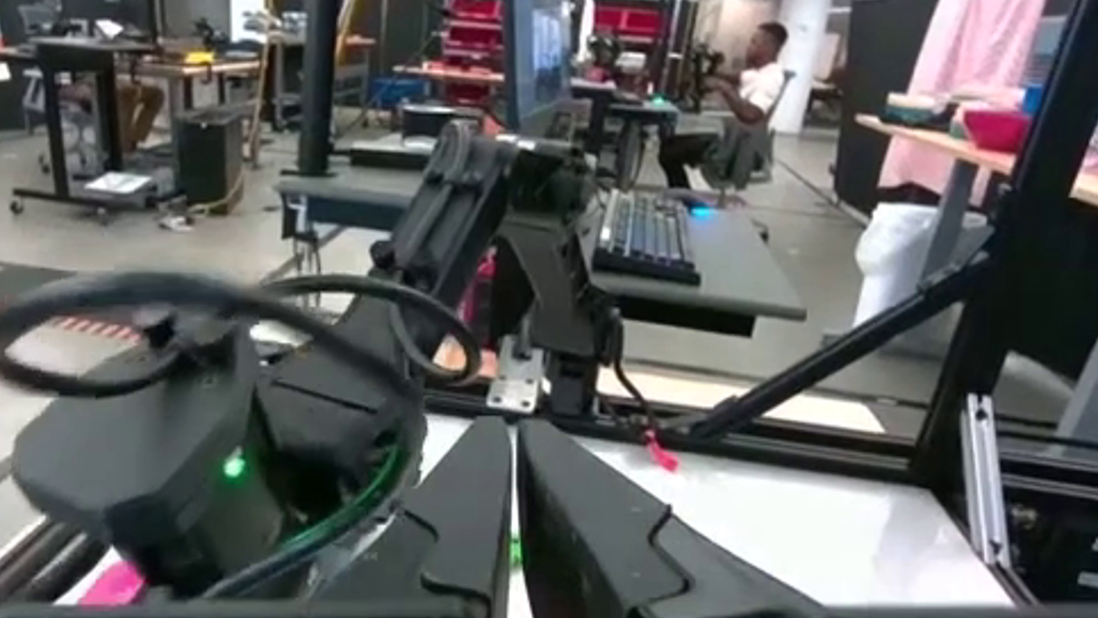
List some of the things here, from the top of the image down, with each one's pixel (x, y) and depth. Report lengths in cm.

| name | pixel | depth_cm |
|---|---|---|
| pink plastic bowl | [1001, 130] | 226.5 |
| black computer tower | [208, 144] | 422.3 |
| black keyboard | [642, 235] | 116.6 |
| white trash bin | [892, 251] | 302.5 |

